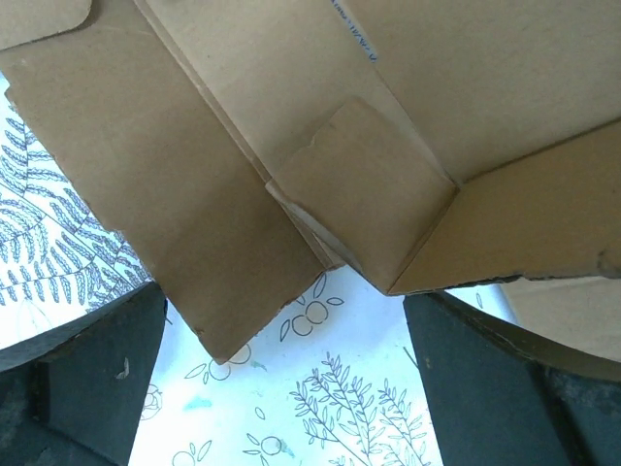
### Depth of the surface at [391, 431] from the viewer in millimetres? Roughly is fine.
The depth is 179 mm.

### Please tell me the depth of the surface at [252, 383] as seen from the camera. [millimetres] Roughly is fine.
Approximately 171 mm.

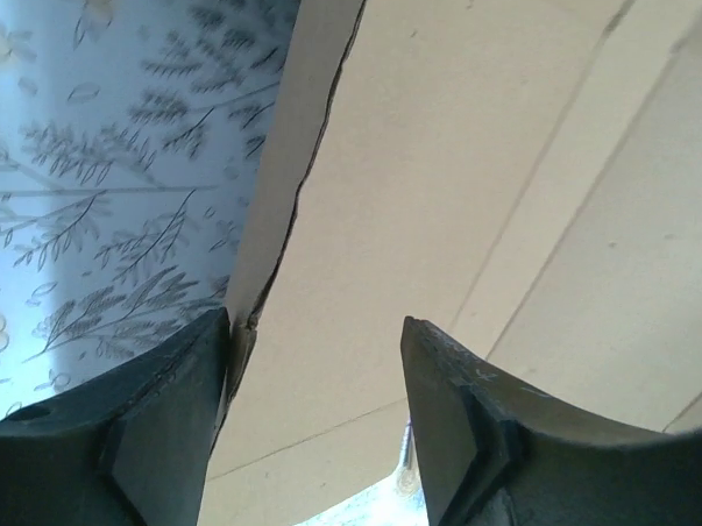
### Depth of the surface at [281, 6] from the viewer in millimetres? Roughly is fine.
The depth is 228 mm.

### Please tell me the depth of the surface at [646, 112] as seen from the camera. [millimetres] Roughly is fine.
Approximately 302 mm.

